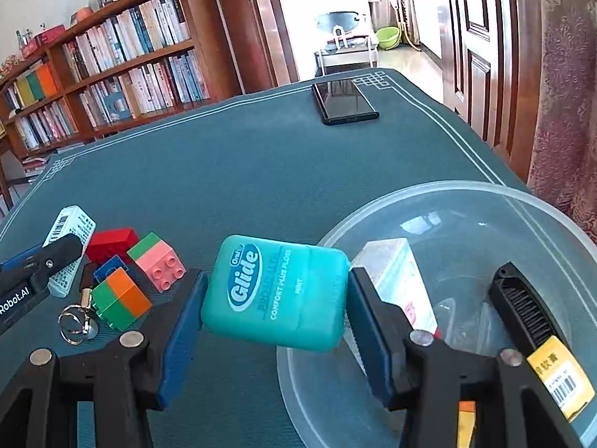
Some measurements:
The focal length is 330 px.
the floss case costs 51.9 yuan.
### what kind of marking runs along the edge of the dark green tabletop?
it has thin pale border lines with an angular, knot-like design at the corners.

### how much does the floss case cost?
51.9 yuan

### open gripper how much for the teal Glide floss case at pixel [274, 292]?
48 millimetres

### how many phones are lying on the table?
just one

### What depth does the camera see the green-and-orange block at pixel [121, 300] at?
224 millimetres

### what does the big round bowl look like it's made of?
it looks like clear plastic.

